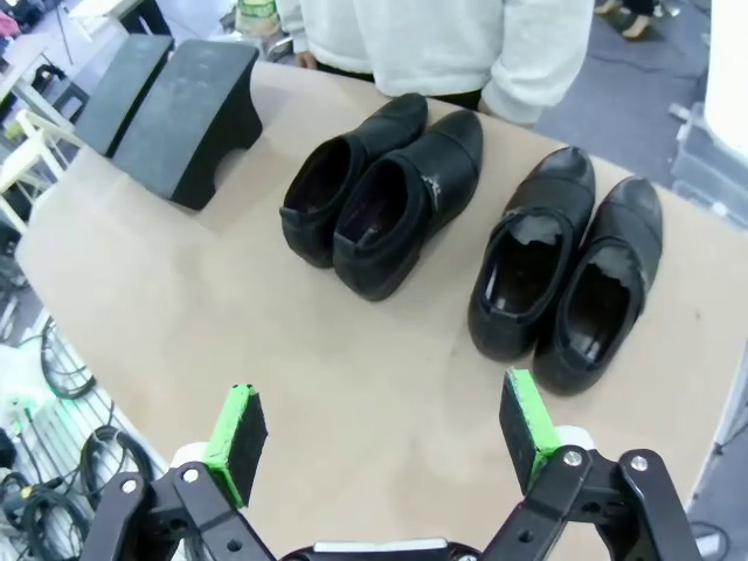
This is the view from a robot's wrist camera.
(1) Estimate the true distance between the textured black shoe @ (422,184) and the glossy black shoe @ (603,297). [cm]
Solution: about 21 cm
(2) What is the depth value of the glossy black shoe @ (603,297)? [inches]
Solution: about 15 in
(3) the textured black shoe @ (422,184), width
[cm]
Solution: about 10 cm
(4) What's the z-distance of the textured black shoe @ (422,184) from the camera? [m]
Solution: about 0.40 m
